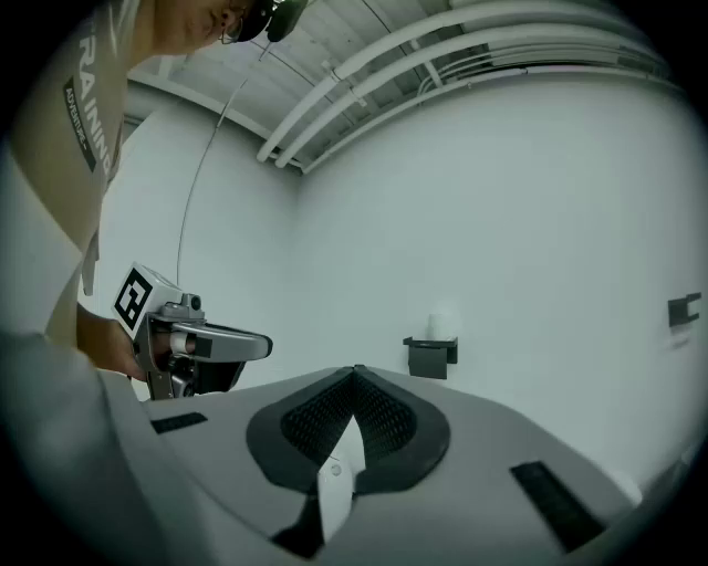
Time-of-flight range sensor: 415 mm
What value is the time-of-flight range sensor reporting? 415 mm
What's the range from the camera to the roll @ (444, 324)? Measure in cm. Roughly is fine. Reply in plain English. The roll @ (444, 324) sits 49 centimetres from the camera.
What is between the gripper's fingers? A flat, pale, pointed object
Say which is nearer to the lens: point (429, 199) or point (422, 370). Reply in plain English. Point (429, 199) and point (422, 370) differ in depth, and the closer of them is point (422, 370).
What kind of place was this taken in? It is an indoor room with plain pale walls and exposed pipes along the ceiling.
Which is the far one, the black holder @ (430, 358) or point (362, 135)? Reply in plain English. Out of the black holder @ (430, 358) and point (362, 135), the one further from the camera is point (362, 135).
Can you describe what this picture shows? A wide-angle view from a gripper with dark textured fingers around a pale pointed object, with a person holding another device on the left and dark fixtures on a pale wall behind.
